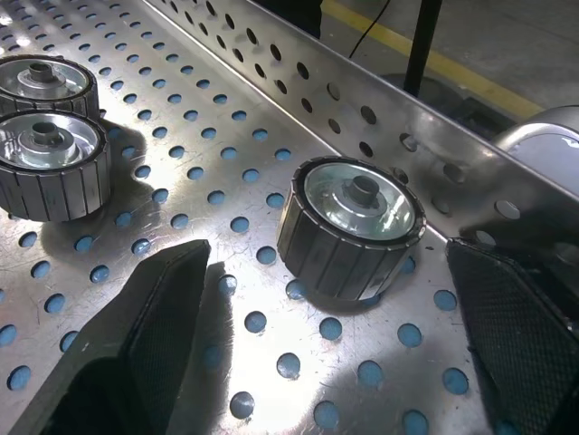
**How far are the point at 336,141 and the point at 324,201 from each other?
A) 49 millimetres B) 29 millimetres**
A)

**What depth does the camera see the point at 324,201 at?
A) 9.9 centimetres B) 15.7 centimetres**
A)

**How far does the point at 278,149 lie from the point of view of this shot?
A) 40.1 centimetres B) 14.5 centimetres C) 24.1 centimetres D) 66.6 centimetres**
B)

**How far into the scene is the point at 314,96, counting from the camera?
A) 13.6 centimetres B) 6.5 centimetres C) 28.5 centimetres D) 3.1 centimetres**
A)

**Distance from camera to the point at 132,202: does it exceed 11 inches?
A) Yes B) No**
B)

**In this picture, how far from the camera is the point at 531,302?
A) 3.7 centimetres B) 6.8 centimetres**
B)

